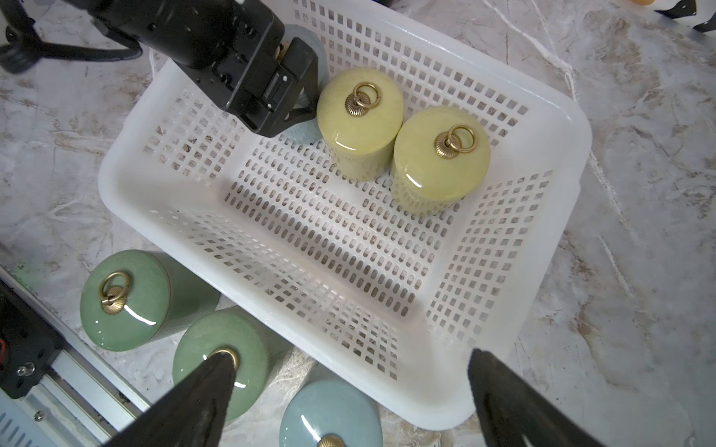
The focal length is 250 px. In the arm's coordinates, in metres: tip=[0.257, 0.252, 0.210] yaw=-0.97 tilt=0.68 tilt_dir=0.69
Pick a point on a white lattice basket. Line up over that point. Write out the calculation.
White lattice basket: pixel (128, 201)
Where the gripper would land: (365, 313)
Error right in the image ≈ -0.192 m
Error up in the image ≈ 0.087 m
Image right, in the arm's axes = (cos(yaw), sin(yaw)) = (cos(-0.97), sin(-0.97)) = (0.565, -0.825)
Image up, in the arm's axes = (-sin(yaw), cos(yaw)) = (0.825, 0.565)
Move = error right * image right + error up * image up = -0.192 * (0.565, -0.825) + 0.087 * (0.825, 0.565) = (-0.037, 0.208) m
New position = tip + move = (0.257, 0.252) + (-0.037, 0.208) = (0.220, 0.460) m
Distance to move = sqrt((-0.037)^2 + 0.208^2) = 0.211 m
Already lined up (within 0.02 m)? 0.211 >= 0.02, so no
